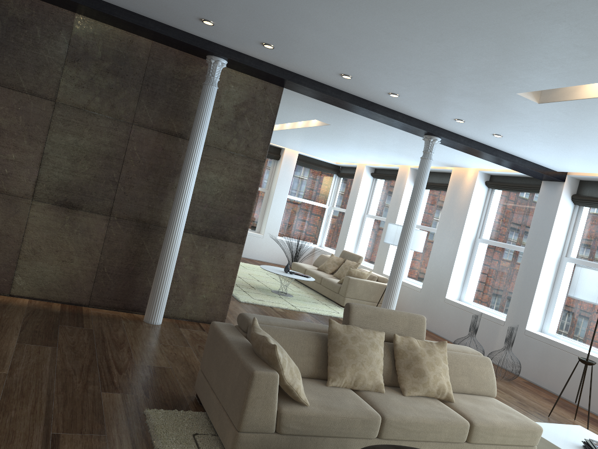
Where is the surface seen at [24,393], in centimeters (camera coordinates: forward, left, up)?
(330, 175, -108)

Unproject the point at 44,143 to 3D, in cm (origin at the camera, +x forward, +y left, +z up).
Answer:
(516, 254, 81)

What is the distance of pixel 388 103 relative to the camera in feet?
19.6

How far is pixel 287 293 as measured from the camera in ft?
30.4

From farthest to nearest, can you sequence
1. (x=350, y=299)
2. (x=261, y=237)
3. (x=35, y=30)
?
1. (x=261, y=237)
2. (x=350, y=299)
3. (x=35, y=30)

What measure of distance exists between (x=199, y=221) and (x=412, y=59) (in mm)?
2925

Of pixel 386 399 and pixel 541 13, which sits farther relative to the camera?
pixel 386 399

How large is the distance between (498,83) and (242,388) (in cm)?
320

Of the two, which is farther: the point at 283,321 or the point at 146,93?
the point at 146,93

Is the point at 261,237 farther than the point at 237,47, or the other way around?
the point at 261,237

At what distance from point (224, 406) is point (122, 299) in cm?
280

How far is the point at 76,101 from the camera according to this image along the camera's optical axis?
5224 mm

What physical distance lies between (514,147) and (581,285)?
75.8 inches

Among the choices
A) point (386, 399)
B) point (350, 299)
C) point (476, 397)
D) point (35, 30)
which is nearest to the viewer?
point (386, 399)

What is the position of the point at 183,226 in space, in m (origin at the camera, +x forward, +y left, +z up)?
(5.53, 1.24, -0.02)

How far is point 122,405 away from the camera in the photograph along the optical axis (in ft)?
11.4

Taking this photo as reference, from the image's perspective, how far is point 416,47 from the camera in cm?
399

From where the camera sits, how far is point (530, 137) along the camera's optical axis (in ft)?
19.2

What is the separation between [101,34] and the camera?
5.24 meters

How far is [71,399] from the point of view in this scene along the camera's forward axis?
11.1 ft

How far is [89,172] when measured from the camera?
5.36 meters

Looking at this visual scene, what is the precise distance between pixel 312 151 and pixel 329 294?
4107 millimetres

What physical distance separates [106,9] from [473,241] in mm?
7054
